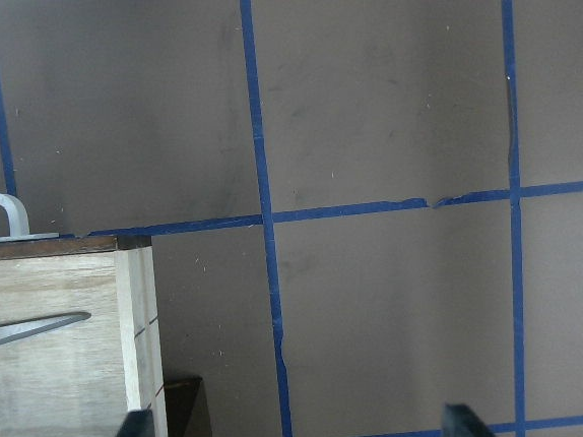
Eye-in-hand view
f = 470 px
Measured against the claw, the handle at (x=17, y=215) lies left.
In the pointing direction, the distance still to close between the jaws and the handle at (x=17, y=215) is 0.158m.
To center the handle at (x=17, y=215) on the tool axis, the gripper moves 0.174m to the left and 0.061m up.
